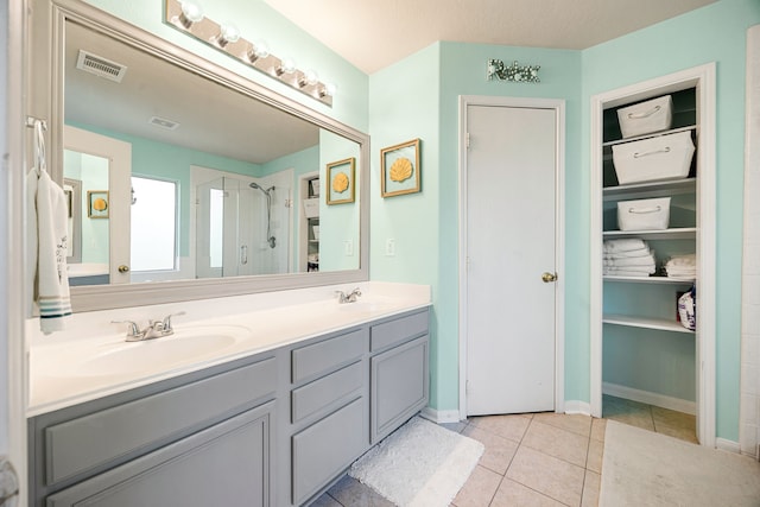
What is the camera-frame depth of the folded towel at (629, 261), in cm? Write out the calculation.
Edge pixels: (603, 261), (654, 260)
Actual size across the line of sight ≈ 34.4 cm
Size in pixels = √((654 − 603)² + (261 − 260)²) = 51 px
Focal length ≈ 310 px
Depth = focal length × actual size ÷ size in pixels = 310 × 34.4 ÷ 51 = 209.1 cm
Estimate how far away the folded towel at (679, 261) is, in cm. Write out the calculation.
Edge pixels: (667, 260), (696, 260)
Actual size across the line of sight ≈ 17.8 cm
Size in pixels = 696 − 667 = 29 px
Depth = focal length × actual size ÷ size in pixels = 310 × 17.8 ÷ 29 = 190.3 cm
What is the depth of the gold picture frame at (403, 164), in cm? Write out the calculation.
Edge pixels: (401, 142), (401, 195)
Actual size across the line of sight ≈ 36.0 cm
Size in pixels = 195 − 142 = 53 px
Depth = focal length × actual size ÷ size in pixels = 310 × 36.0 ÷ 53 = 210.6 cm
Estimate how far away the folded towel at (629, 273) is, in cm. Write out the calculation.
Edge pixels: (603, 273), (650, 274)
Actual size across the line of sight ≈ 31.8 cm
Size in pixels = √((650 − 603)² + (274 − 273)²) = 47 px
Depth = focal length × actual size ÷ size in pixels = 310 × 31.8 ÷ 47 = 209.7 cm
